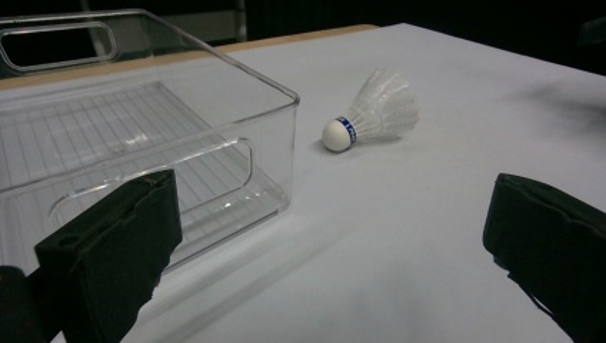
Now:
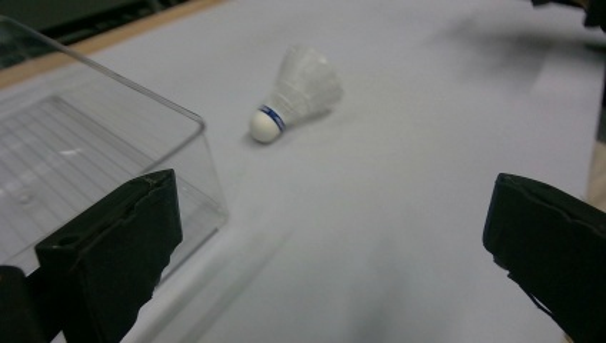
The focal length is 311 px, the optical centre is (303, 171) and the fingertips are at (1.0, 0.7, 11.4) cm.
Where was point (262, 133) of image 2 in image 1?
[333, 142]
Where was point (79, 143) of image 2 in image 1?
[167, 118]
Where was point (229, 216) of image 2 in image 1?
[290, 203]
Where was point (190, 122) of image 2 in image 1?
[286, 97]
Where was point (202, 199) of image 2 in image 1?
[268, 184]
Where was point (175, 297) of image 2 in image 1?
[219, 265]
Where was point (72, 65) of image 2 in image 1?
[190, 61]
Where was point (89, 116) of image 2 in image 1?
[183, 101]
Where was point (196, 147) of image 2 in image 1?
[283, 118]
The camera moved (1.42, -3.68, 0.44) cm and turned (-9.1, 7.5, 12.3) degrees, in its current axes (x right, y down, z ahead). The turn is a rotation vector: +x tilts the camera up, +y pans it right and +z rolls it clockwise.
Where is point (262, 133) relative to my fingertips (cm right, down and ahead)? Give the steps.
In image 1: (333, 142)
Lens distortion: small
With the camera's turn undone = (333, 142) rotated by (9.1, -7.5, -12.3) degrees = (280, 90)
Shift in y = 90 − 133 = -43 px
Pixels from centre = 90 − 171 = -81 px
Depth = (focal length × move down − pixels from centre × move ahead) ÷ shift = (311 × (-3.68) − (-81) × 0.44) ÷ (-43) = (-1144.48 − (-35.64)) ÷ (-43) = -1108.84 ÷ (-43) = 25.8 cm
Right of the camera = (x − centre x) × depth ÷ focal length = (262 − 303) × 25.8 ÷ 311 = -3.4 cm
Down from the camera = (y − centre y) × depth ÷ focal length = (133 − 171) × 25.8 ÷ 311 = -3.2 cm
From the fingertips = (right, down, depth) − fingertips = (-3.4, -3.2, 25.8) − (1.0, 0.7, 11.4) = (-4.4, -3.9, 14.4) cm
Would closing now pinch that exact spot? no
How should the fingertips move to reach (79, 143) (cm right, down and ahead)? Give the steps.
In image 1: (167, 118)
Lens distortion: small
With the camera's turn undone = (167, 118) rotated by (9.1, -7.5, -12.3) degrees = (95, 99)
Shift in y = 99 − 143 = -44 px
Pixels from centre = 99 − 171 = -72 px
Depth = (focal length × move down − pixels from centre × move ahead) ÷ shift = (311 × (-3.68) − (-72) × 0.44) ÷ (-44) = (-1144.48 − (-31.68)) ÷ (-44) = -1112.8 ÷ (-44) = 25.3 cm
Right of the camera ≈ -18.4 cm
Down from the camera ≈ -2.3 cm
From the fingertips = (right, down, depth) − fingertips = (-18.4, -2.3, 25.3) − (1.0, 0.7, 11.4) = (-19.4, -3.0, 13.9) cm
Would closing now pinch that exact spot? no
